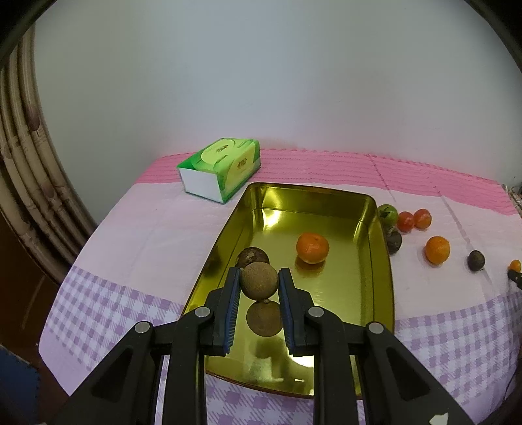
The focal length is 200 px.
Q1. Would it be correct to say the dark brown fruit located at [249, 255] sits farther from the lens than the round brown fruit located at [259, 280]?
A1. Yes

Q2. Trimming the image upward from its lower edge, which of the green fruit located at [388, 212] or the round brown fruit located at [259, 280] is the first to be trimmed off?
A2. The round brown fruit

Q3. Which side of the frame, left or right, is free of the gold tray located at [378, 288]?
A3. Left

